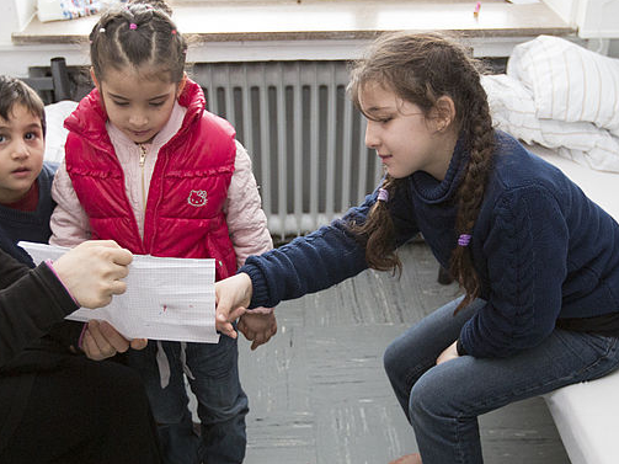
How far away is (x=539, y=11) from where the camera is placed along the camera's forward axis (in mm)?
2737

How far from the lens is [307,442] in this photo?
76.7 inches

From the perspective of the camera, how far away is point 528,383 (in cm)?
150

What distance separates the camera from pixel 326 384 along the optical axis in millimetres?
2151

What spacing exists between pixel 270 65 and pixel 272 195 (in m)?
0.45

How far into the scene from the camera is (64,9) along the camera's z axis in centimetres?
258

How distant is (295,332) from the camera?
2.37 m

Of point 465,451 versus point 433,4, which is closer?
point 465,451

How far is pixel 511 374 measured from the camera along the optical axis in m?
1.50

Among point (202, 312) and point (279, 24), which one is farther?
point (279, 24)

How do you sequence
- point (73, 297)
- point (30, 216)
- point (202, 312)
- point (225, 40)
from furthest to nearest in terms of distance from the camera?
point (225, 40) → point (30, 216) → point (202, 312) → point (73, 297)

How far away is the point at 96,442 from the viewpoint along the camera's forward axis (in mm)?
1338

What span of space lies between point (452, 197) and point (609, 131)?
1.19 meters

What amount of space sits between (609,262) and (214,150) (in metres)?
0.74

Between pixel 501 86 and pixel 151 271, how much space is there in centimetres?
144

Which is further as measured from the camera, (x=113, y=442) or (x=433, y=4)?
(x=433, y=4)

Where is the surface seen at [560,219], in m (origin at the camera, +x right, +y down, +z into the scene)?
(0.40, -0.02, 1.35)

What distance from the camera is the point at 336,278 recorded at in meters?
1.59

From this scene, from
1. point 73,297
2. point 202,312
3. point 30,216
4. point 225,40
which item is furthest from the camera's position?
point 225,40

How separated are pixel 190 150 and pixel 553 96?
1238 millimetres

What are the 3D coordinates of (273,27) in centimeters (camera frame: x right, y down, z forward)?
(-11, -61, 253)

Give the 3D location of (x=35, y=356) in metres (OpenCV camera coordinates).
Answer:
(-0.47, 0.21, 1.36)

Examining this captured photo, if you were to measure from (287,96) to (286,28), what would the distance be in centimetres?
24
